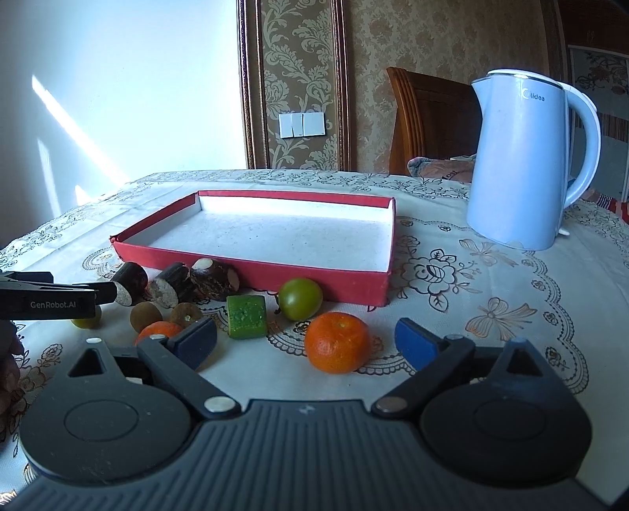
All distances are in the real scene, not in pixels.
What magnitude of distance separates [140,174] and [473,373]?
113.6cm

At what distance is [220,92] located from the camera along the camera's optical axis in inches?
35.48

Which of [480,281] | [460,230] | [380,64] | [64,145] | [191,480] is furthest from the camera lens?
[380,64]

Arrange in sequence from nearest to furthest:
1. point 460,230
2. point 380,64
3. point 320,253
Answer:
1. point 320,253
2. point 460,230
3. point 380,64

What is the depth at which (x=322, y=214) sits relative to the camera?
41.1cm

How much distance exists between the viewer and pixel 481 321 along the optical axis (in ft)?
0.678

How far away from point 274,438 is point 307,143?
109.9cm

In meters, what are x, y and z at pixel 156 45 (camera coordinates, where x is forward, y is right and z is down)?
(0.757, -0.531, -0.725)

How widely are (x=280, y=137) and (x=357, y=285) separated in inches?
35.50

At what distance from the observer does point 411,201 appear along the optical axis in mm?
465

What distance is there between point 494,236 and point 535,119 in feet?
0.554

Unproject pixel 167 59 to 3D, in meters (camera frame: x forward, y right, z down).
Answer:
(0.795, -0.489, -0.670)

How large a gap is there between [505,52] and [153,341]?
230.0cm

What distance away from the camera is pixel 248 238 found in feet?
1.206

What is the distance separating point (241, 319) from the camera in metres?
0.200

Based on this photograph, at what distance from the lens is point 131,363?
0.073 meters

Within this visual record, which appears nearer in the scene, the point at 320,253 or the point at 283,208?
the point at 320,253

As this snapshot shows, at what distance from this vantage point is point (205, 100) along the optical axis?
35.48 inches

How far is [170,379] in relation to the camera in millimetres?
63

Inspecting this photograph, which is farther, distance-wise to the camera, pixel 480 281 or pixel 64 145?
pixel 64 145

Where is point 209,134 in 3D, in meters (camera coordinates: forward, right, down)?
(0.964, -0.346, -0.414)

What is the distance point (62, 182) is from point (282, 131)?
2.912 ft

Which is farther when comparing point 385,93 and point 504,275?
point 385,93
